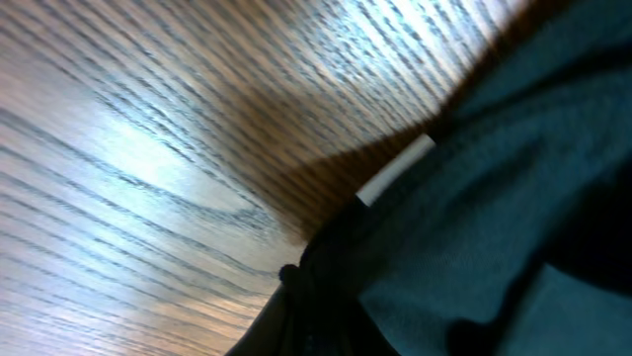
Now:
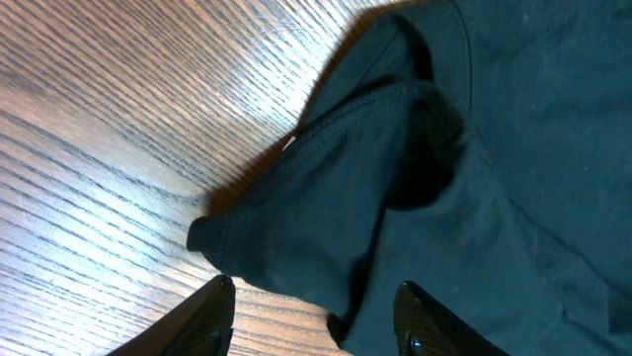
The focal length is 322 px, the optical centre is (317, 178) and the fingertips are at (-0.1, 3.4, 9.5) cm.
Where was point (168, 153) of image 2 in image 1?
[191, 142]
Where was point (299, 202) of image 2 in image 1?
[424, 252]
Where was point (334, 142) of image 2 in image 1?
[507, 154]
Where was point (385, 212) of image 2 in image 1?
[542, 267]
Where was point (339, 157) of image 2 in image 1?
[513, 184]
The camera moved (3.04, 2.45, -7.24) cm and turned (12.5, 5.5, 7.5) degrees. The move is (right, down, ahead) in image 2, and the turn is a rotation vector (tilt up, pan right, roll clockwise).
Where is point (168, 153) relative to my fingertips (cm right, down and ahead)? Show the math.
Match in image 1: (191, 142)
Lens distortion: small
Corrected for the turn = (191, 142) rotated by (-12.5, -5.5, -7.5) degrees = (154, 232)
Parallax in y = 232 − 153 = 79 px
Pixels from centre = 232 − 178 = 54 px
Depth = (focal length × move down − pixels from centre × move ahead) / parallax = (322 × 2.45 − 54 × (-7.24)) / 79 = (788.9 − (-390.96)) / 79 = 1179.86 / 79 = 14.9 cm
Right of the camera = (x − centre x) × depth / focal length = (168 − 317) × 14.9 / 322 = -6.9 cm
Down from the camera = (y − centre y) × depth / focal length = (153 − 178) × 14.9 / 322 = -1.2 cm
From the fingertips = (right, down, depth) − fingertips = (-6.9, -1.2, 14.9) − (-0.1, 3.4, 9.5) = (-6.8, -4.6, 5.4) cm
Would the fingertips close on that exact spot? no
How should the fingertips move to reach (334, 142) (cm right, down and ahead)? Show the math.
Match in image 1: (507, 154)
Lens distortion: small
Corrected for the turn = (507, 154) rotated by (-12.5, -5.5, -7.5) degrees = (467, 202)
Parallax in x = 467 − 334 = 133 px
Pixels from centre = 467 − 317 = 150 px
Depth = (focal length × move right − pixels from centre × move ahead) / parallax = (322 × 3.04 − 150 × (-7.24)) / 133 = (978.88 − (-1086)) / 133 = 2064.88 / 133 = 15.5 cm
Right of the camera = (x − centre x) × depth / focal length = (334 − 317) × 15.5 / 322 = 0.8 cm
Down from the camera = (y − centre y) × depth / focal length = (142 − 178) × 15.5 / 322 = -1.7 cm
From the fingertips = (right, down, depth) − fingertips = (0.8, -1.7, 15.5) − (-0.1, 3.4, 9.5) = (0.9, -5.1, 6.0) cm
Would the fingertips close on that exact spot? no
